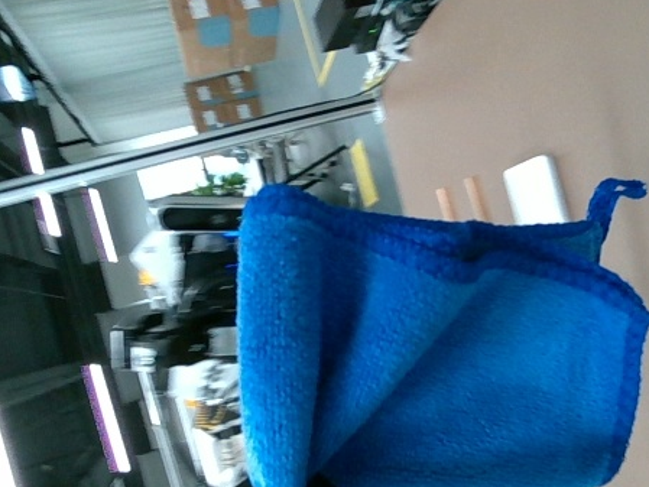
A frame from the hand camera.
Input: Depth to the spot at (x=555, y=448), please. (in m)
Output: approx. 0.14 metres
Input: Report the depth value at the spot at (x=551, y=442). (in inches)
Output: approx. 5 inches
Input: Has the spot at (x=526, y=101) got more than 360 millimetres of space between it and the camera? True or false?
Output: true
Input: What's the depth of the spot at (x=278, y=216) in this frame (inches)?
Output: approx. 5 inches
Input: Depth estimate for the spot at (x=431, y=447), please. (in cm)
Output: approx. 14 centimetres
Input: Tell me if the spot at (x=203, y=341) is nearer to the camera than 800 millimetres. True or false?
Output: true
